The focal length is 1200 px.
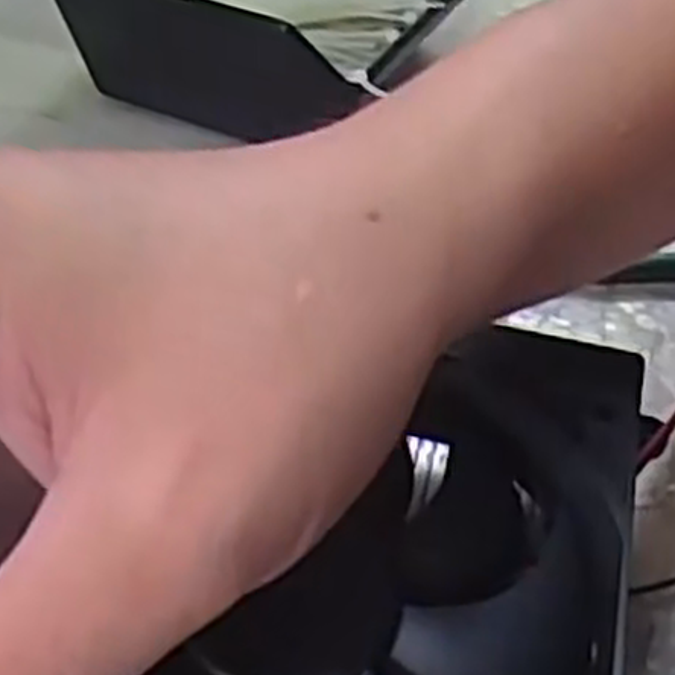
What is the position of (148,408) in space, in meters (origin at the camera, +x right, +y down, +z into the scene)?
(-0.023, 0.009, 0.151)

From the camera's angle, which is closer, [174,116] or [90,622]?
[90,622]

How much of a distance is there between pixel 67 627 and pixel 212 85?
0.298 meters

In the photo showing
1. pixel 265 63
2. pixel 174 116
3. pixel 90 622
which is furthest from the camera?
pixel 174 116

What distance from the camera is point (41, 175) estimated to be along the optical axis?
0.525 ft

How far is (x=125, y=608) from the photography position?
0.474 feet

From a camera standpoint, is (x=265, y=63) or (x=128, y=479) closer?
(x=128, y=479)

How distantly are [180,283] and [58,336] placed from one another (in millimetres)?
16

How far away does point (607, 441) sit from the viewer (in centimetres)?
23.7

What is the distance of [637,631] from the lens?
29.6 centimetres

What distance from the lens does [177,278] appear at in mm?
157

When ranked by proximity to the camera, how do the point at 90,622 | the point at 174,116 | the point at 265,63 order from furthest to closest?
the point at 174,116
the point at 265,63
the point at 90,622

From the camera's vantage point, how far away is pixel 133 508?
0.477ft

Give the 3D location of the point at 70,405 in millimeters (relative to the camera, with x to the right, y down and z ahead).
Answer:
(-34, 9, 155)

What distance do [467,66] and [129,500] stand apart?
0.333 ft

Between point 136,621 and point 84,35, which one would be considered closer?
point 136,621

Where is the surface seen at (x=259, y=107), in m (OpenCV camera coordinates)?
(-0.027, -0.079, 0.416)

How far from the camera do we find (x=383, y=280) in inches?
6.50

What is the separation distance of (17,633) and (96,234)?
0.050 m

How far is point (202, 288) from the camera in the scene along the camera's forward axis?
0.157 meters

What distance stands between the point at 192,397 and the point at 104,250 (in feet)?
0.075

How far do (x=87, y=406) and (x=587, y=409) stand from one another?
12.2 cm

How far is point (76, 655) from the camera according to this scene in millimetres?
145
